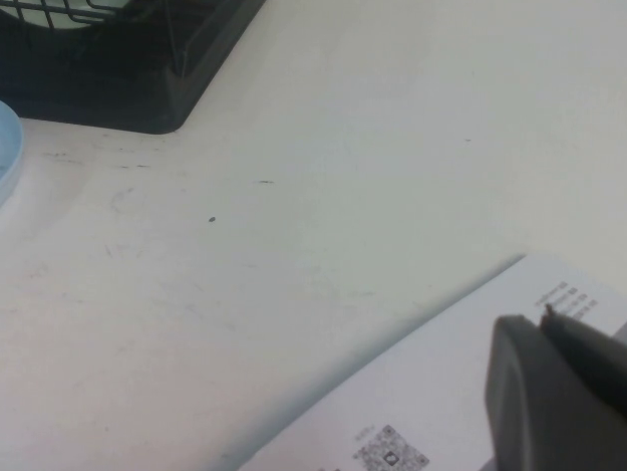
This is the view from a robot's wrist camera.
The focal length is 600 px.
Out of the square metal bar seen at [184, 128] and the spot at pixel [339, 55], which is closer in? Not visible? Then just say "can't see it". can't see it
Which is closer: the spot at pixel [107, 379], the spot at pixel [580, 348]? the spot at pixel [580, 348]
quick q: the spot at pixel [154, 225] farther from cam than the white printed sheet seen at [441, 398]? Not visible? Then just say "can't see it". yes
